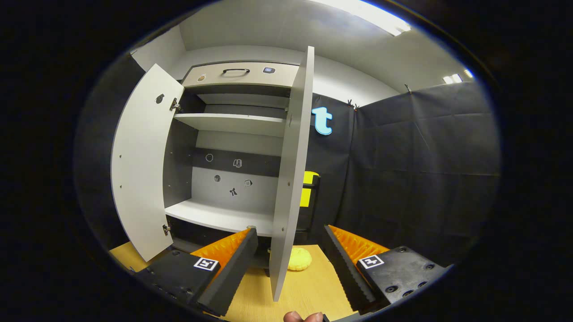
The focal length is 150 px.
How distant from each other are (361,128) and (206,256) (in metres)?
1.37

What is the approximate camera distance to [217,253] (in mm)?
83

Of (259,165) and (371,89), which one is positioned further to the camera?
(371,89)

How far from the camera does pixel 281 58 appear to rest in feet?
4.88

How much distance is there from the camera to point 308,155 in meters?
1.13

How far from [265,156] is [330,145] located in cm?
64.7

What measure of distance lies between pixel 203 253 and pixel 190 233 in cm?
82.5

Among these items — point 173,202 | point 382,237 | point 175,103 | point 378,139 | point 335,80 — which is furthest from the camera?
point 335,80

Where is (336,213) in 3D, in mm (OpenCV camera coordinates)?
(451, 512, 1184)

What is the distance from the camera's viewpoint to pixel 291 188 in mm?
223

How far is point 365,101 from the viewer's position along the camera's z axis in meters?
1.52

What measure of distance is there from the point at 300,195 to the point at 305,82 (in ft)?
0.73

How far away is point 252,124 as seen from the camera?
54.8 cm

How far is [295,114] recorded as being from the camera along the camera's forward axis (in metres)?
0.27

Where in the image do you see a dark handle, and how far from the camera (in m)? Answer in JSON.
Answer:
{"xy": [235, 70], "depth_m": 0.443}

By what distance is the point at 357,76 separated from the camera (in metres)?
1.65

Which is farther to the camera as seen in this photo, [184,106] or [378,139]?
[378,139]

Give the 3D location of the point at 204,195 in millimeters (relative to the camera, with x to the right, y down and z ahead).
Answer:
(-482, 206, 720)
